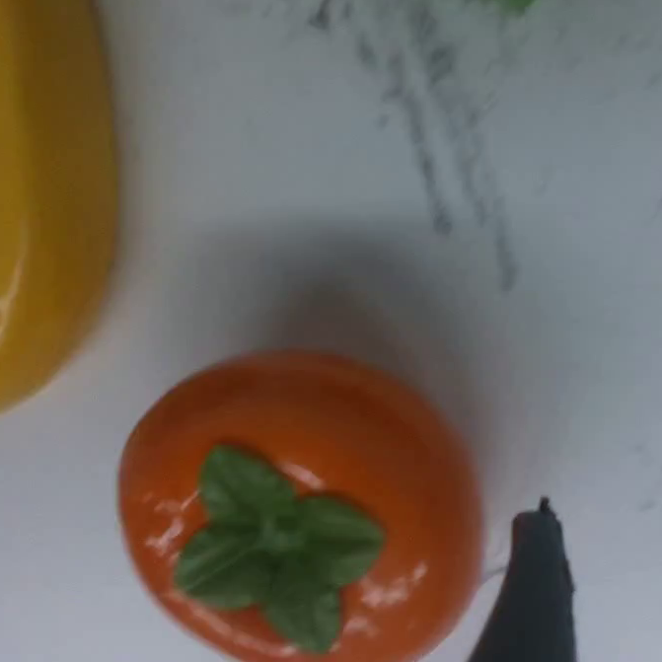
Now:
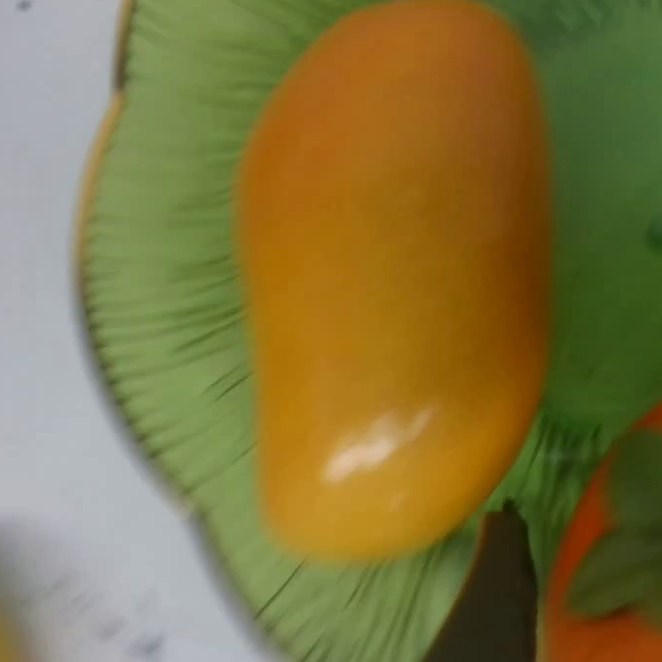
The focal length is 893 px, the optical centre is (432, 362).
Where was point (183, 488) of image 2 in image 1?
out of view
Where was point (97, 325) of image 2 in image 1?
out of view
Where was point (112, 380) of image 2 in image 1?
out of view
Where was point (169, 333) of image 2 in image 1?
out of view
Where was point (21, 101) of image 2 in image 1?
out of view
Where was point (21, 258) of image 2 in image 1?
out of view
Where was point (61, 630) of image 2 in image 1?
out of view
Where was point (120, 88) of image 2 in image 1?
out of view
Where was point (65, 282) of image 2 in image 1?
out of view
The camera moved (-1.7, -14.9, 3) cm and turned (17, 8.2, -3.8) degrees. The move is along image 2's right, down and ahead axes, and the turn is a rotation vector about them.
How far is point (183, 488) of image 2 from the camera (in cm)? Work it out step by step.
In image 1: out of view, so can't triangulate
Estimated depth ≈ 18.7 cm
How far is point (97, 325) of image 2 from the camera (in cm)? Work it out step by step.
In image 1: out of view, so can't triangulate
Estimated depth ≈ 18.7 cm
